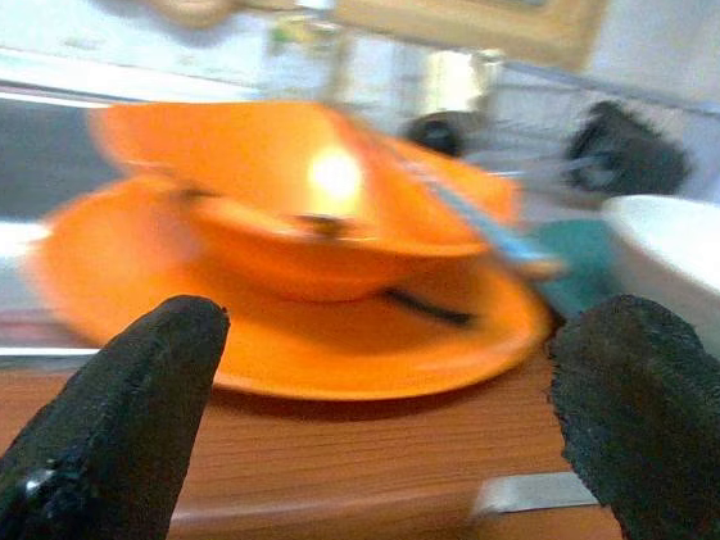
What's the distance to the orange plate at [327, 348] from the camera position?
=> 0.201 m
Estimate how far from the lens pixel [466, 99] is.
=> 0.534 m
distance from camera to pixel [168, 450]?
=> 0.077 m
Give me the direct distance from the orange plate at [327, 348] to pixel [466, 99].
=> 0.411 m
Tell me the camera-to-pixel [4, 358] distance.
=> 0.179 m
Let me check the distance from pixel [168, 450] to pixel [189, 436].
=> 0.010 m
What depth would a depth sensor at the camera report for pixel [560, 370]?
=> 0.098 m
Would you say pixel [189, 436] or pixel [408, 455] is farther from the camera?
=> pixel [408, 455]
